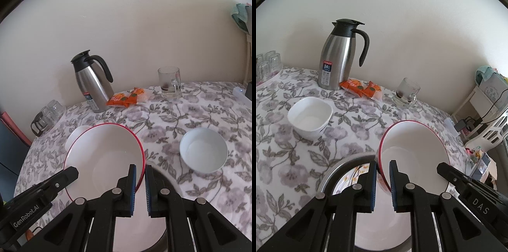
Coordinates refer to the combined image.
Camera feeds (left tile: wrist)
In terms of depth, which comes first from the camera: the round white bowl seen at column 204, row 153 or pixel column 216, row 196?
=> pixel column 216, row 196
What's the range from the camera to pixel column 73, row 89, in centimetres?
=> 65.7 centimetres
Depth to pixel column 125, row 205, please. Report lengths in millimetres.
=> 65 millimetres
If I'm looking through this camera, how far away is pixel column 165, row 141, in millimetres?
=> 319 millimetres
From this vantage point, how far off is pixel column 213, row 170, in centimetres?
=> 18.1 centimetres
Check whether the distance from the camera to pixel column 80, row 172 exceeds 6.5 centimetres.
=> yes
